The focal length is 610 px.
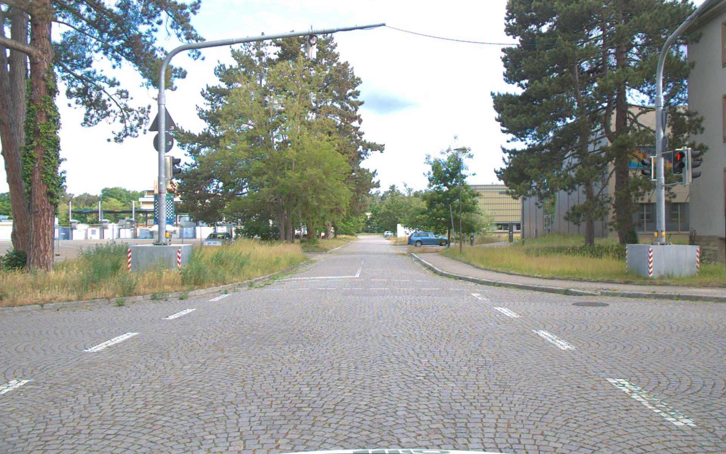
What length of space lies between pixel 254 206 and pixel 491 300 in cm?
4094

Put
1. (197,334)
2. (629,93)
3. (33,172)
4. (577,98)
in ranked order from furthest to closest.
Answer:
(577,98) > (629,93) > (33,172) > (197,334)

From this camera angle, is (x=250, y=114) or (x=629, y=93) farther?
(x=250, y=114)

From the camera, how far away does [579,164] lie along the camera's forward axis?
103 feet

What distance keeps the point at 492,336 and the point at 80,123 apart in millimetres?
21189

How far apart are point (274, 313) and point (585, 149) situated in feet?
93.8

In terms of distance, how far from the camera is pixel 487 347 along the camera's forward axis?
7755 mm

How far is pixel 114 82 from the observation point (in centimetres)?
2232

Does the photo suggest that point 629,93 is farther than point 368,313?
Yes

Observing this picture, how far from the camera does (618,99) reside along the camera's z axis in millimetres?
32759

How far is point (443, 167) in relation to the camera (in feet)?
140

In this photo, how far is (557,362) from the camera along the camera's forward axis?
684 cm

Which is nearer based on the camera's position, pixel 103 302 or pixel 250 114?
pixel 103 302

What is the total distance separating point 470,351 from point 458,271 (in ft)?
49.9

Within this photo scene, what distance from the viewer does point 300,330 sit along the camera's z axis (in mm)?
9080

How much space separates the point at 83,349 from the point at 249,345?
7.09 ft

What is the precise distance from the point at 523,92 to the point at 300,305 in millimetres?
26868

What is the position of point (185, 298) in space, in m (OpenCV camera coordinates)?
(-4.27, 1.68, 14.26)

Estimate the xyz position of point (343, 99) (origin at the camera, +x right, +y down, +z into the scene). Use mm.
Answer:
(-2654, -12130, 62917)

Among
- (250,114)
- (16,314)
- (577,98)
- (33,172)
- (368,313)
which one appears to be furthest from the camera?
(250,114)

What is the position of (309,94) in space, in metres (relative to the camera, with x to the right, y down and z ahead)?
(-4.88, -10.14, 50.36)

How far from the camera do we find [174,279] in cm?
1545

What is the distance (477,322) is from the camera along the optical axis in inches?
391
